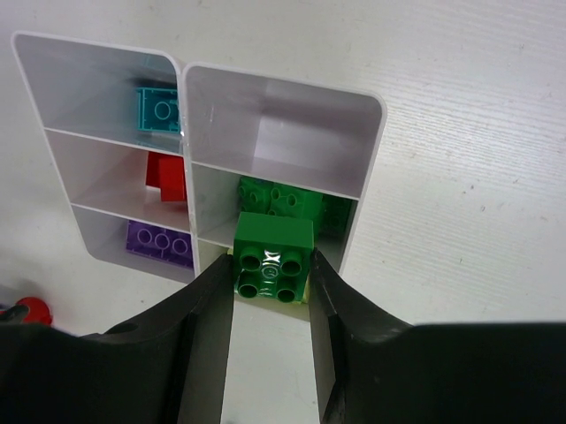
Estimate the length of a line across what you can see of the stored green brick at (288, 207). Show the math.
True span ≈ 3.7 cm
Endpoints: (270, 203), (321, 216)
Span in the image = √((321 − 270)² + (216 − 203)²) = 53 px
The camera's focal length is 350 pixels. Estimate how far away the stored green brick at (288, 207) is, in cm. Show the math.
Distance from the camera = focal length × true span / span in the image = 350 × 3.7 / 53 = 24.4 cm
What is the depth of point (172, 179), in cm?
25.5
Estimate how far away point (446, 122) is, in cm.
26.3
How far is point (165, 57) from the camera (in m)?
0.163
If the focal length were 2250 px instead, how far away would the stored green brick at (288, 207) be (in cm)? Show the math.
Distance from the camera = focal length × true span / span in the image = 2250 × 3.7 / 53 = 157.1 cm
